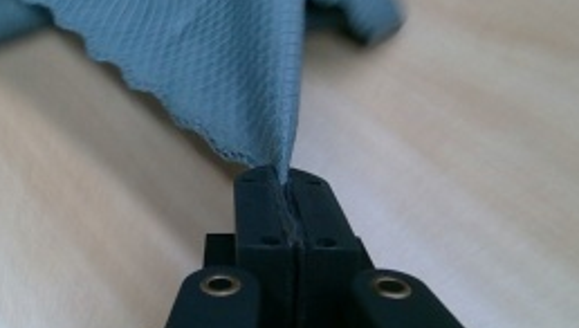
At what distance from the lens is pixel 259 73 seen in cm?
14.0

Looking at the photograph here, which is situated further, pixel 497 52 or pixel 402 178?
pixel 497 52

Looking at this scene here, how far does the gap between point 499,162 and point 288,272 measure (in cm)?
10.1

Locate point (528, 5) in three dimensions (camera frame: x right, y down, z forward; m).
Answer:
(0.090, -0.060, 0.199)

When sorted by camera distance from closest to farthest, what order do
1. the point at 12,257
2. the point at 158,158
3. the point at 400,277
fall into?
the point at 400,277, the point at 12,257, the point at 158,158

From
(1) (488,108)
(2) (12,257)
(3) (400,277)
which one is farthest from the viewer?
(1) (488,108)

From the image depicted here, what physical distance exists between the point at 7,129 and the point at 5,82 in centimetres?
2.0

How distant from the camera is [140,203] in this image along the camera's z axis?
0.436 ft

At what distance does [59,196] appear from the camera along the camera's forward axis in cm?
13.1

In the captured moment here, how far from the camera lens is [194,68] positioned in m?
0.149

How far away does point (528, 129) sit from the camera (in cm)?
16.5

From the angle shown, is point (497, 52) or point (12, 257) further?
point (497, 52)

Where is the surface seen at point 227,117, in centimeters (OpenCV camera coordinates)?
(-1.8, -1.3, 13.7)

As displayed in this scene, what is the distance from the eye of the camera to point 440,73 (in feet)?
0.570

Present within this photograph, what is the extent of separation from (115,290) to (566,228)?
126mm

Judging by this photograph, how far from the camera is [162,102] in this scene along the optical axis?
14.4 cm

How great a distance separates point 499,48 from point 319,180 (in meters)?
0.111

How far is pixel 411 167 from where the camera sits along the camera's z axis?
0.495ft

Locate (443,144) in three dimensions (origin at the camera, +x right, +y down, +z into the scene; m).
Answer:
(0.047, -0.006, 0.157)

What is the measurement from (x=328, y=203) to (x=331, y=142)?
0.194 feet

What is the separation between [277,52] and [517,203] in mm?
82

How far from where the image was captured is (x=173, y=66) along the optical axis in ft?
0.496

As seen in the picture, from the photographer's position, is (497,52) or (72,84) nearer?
(72,84)
